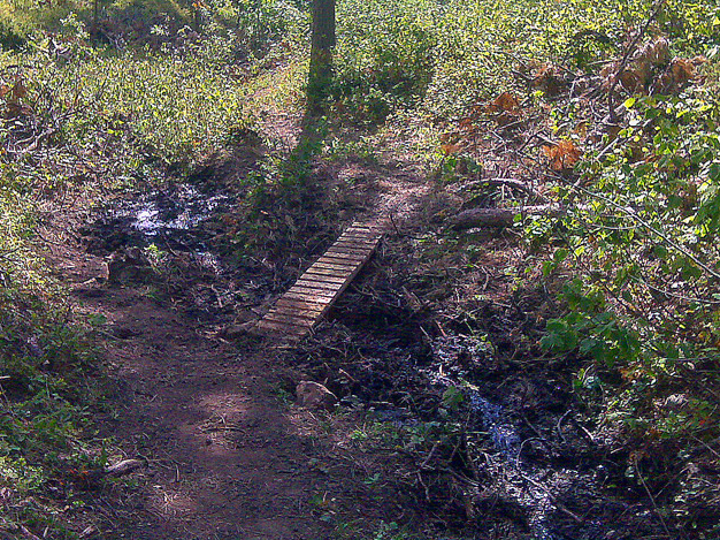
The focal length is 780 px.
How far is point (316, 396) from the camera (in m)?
5.312
